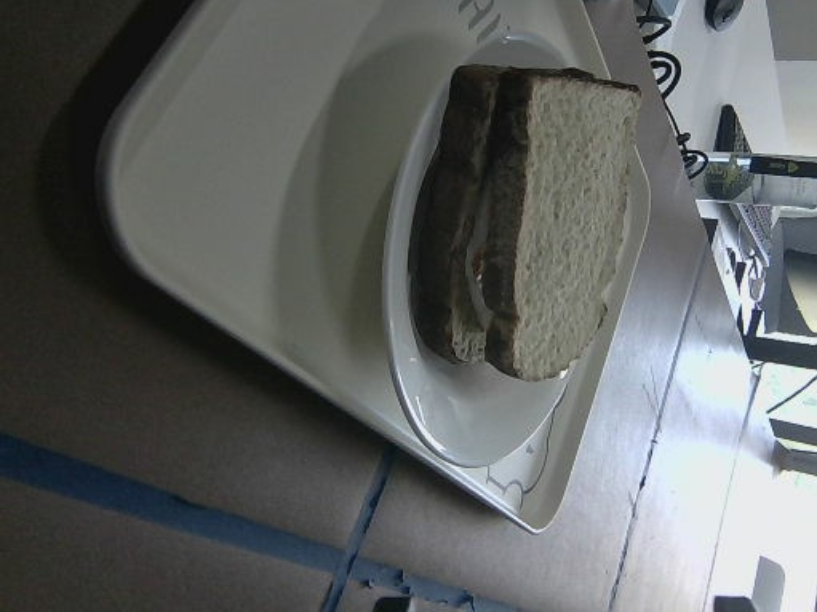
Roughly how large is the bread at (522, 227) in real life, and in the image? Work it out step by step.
Actual size ~ 13.2 cm
Endpoints: (495, 365), (554, 70)
Apparent size = sqrt((554 - 495)**2 + (365 - 70)**2) = 301 px
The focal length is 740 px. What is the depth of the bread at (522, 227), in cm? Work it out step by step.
Depth = focal length * actual size / apparent size = 740 * 13.2 / 301 = 32.5 cm
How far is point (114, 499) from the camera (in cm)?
22.6
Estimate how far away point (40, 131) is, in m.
0.194
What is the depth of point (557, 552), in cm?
53.3
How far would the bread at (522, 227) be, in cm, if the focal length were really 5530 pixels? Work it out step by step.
Depth = focal length * actual size / apparent size = 5530 * 13.2 / 301 = 242.5 cm
